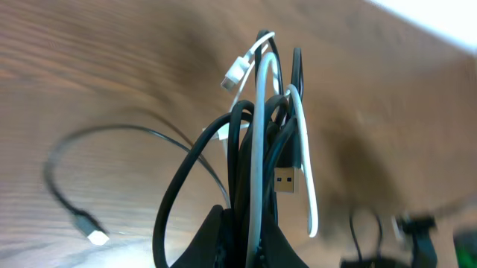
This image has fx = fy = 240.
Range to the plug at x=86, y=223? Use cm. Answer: 28.3 centimetres
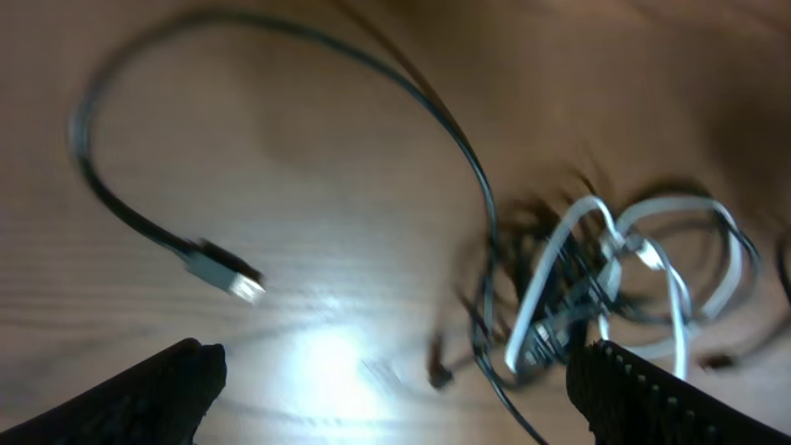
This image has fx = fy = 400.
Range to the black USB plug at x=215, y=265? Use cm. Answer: 21.5 centimetres
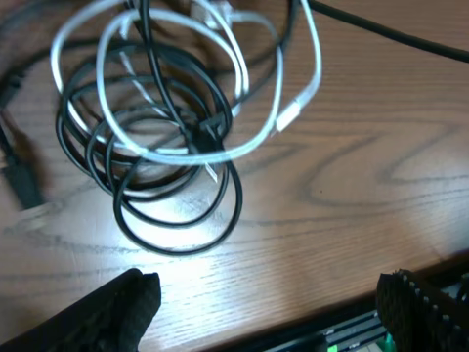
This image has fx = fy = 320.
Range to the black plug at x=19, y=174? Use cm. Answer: 19.7 centimetres
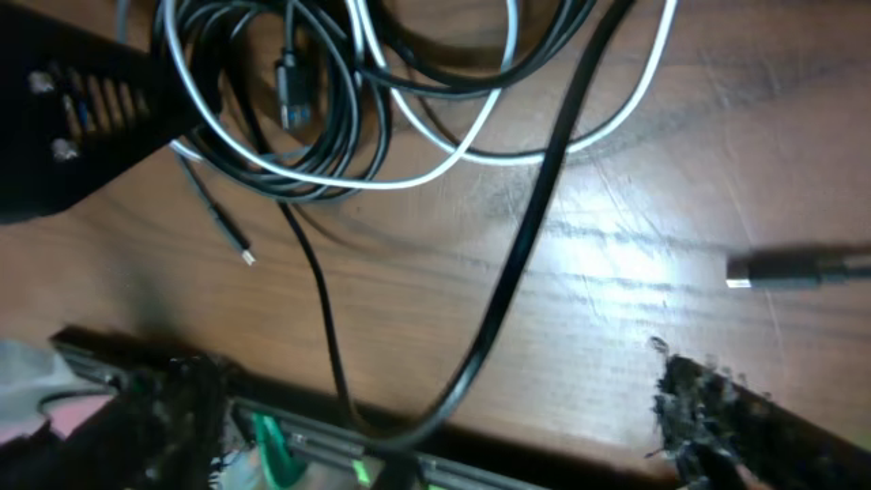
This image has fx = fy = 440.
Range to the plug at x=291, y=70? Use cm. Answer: 18.1 centimetres
